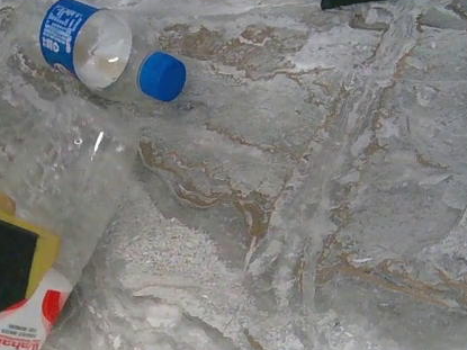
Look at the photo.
Without touching the camera, which way should the blue cap seen at x=161, y=77 be moved sideways so that it's centred horizontally in the frame? Answer in JSON.
=> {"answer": "right"}
To get the blue-capped bottle to the horizontal middle of the wrist-camera image, which way does it need to be moved sideways? Answer in JSON.
=> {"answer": "right"}
Does the blue cap seen at x=161, y=77 come in wider than 2cm? Answer in JSON.
=> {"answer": true}
